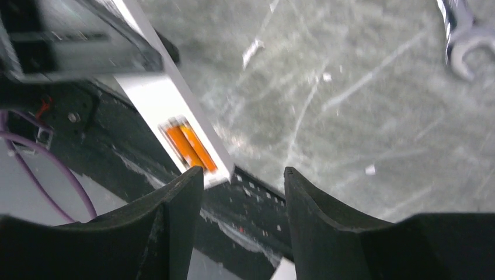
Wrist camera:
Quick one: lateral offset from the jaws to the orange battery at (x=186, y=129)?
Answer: Left: 0.04 m.
